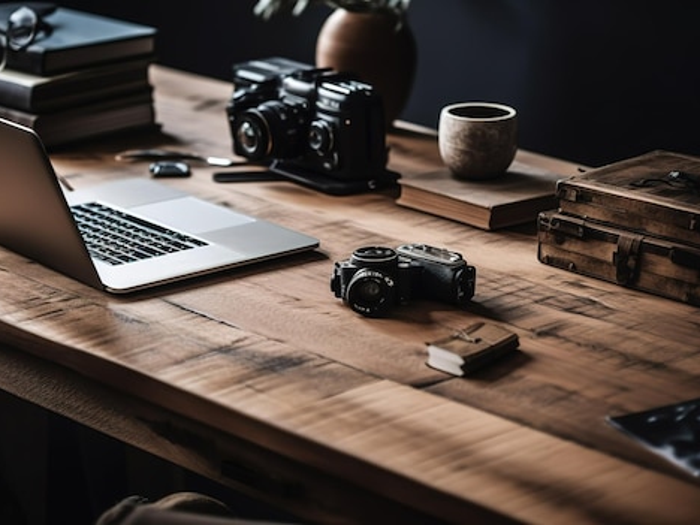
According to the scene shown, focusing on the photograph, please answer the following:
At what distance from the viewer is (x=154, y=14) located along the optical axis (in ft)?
10.8

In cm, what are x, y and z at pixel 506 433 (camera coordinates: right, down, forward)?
(14, 16, 129)

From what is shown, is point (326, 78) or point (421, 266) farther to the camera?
point (326, 78)

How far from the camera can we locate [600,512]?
3.78ft

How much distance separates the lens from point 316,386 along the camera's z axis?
1377 millimetres

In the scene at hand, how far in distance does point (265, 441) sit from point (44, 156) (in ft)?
1.48

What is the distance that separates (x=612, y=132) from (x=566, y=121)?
0.32 ft

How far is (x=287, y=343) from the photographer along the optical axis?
1.49 m

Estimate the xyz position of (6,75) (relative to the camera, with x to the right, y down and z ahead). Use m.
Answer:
(-0.56, -0.30, 2.26)

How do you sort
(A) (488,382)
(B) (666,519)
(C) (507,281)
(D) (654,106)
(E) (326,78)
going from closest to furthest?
(B) (666,519) < (A) (488,382) < (C) (507,281) < (E) (326,78) < (D) (654,106)

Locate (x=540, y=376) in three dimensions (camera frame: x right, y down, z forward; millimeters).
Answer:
(193, 115, 1426)

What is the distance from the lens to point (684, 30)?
93.2 inches

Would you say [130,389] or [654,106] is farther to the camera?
[654,106]

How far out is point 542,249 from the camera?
1764 mm

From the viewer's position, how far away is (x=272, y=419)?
4.26 feet

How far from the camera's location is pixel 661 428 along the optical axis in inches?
51.3

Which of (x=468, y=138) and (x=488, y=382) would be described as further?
(x=468, y=138)

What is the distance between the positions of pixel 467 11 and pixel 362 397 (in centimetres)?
146

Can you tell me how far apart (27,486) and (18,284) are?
62 centimetres

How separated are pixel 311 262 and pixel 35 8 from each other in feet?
3.09

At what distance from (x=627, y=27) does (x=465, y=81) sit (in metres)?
0.38

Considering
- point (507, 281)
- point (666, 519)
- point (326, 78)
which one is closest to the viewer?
point (666, 519)

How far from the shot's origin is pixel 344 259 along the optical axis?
1.76m
